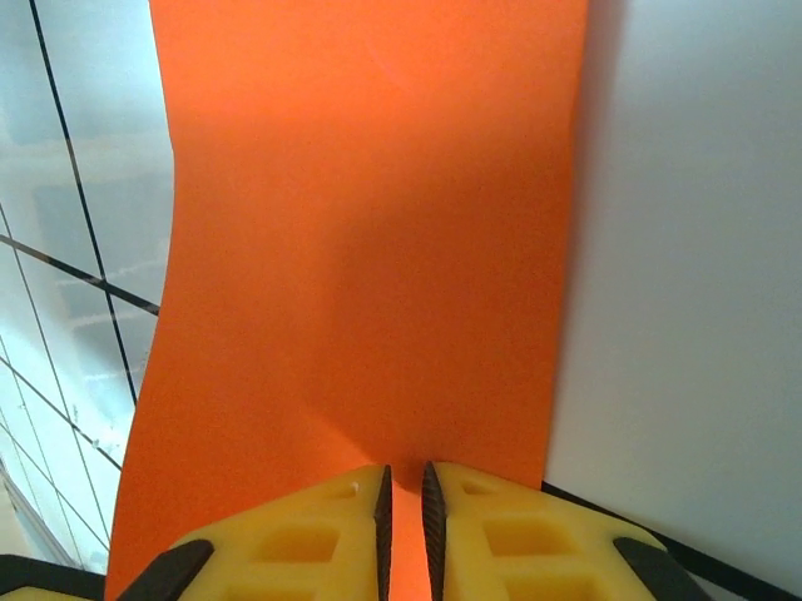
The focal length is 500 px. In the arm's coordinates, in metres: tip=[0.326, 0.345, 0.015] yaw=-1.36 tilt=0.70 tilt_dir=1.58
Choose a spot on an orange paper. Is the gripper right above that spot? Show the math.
Orange paper: at (360, 309)
Spot straight below the gripper: (418, 482)
Offset right in the picture ~ -0.013 m
Offset up in the picture ~ 0.032 m
Picture right, in the arm's axes = (cos(yaw), sin(yaw)) = (cos(-1.36), sin(-1.36)) = (0.209, -0.978)
Picture up, in the arm's axes = (-sin(yaw), cos(yaw)) = (0.978, 0.209)
Move = offset right * picture right + offset up * picture up = -0.013 * (0.209, -0.978) + 0.032 * (0.978, 0.209) = (0.029, 0.019) m
Goal = tip + move = (0.326, 0.345) + (0.029, 0.019) = (0.355, 0.364) m
Length of the move = sqrt(0.029**2 + 0.019**2) = 0.035 m
Lined up (within 0.02 m)? 0.035 >= 0.02, so no
